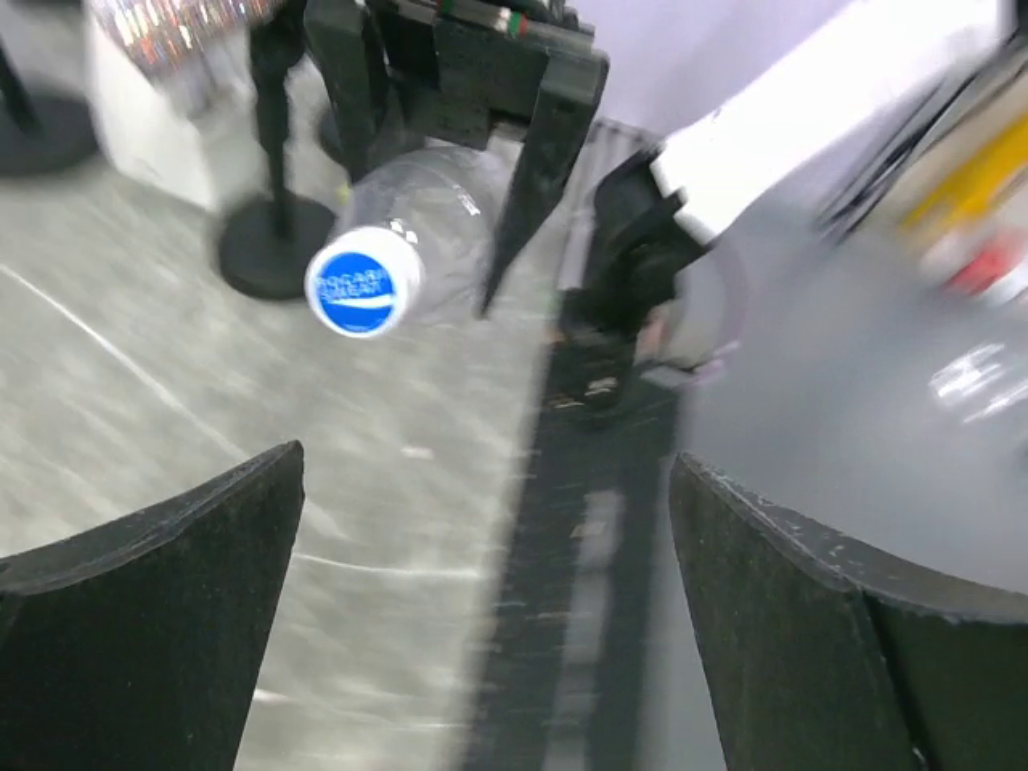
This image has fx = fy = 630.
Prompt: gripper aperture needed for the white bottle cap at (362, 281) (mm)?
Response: Approximately 35 millimeters.

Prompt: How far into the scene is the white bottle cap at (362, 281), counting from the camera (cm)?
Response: Approximately 18.0 centimeters.

